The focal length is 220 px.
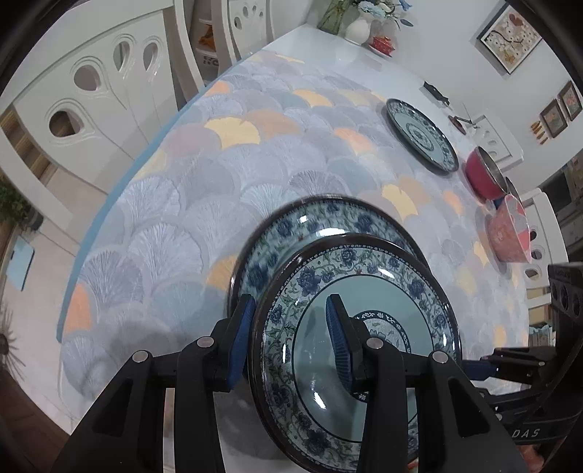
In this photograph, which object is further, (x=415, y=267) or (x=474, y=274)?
(x=474, y=274)

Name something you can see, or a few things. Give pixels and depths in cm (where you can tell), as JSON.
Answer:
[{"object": "red pot", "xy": [480, 178]}, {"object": "blue floral plate", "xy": [388, 297], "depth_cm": 14.7}, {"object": "pink patterned bowl", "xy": [510, 229]}, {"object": "fan-patterned tablecloth", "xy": [182, 204], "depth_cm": 14.9}]

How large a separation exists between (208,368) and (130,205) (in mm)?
134

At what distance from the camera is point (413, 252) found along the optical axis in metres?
0.173

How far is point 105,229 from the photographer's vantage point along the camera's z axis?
4.79 inches

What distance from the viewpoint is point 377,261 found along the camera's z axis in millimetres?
153

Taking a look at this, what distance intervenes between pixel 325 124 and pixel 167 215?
20.1 cm

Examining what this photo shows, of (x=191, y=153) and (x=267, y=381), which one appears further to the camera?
(x=191, y=153)

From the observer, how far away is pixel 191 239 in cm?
14.2

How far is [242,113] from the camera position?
7.97 inches

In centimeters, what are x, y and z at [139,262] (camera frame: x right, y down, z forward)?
(-9.8, 1.3, 12.4)

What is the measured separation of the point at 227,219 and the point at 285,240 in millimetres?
45

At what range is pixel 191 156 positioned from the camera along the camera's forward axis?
16.6 centimetres

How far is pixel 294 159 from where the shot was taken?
19.8 centimetres

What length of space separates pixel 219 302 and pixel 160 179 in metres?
0.105

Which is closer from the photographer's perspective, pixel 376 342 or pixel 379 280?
pixel 376 342

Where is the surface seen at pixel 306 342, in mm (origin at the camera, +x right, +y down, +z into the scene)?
(10, 56, 117)

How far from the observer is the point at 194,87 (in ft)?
1.051
